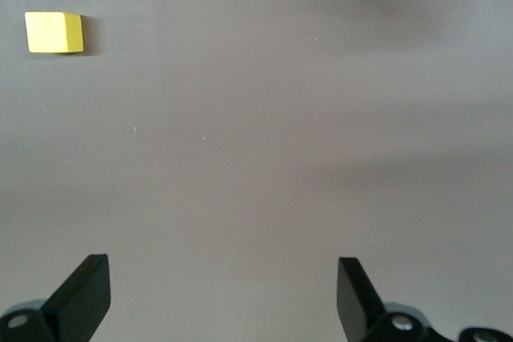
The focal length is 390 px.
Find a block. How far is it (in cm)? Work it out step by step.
Position in the image: (54, 32)
Opposite edges: (54, 12), (54, 52)
Span in the image = 52 - 12 = 40 px
True span ≈ 4.9 cm
Distance = focal length × true span / span in the image = 390 × 4.9 / 40 = 47.8 cm
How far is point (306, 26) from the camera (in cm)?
52.7
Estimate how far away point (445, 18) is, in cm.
52.5
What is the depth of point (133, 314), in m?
0.614
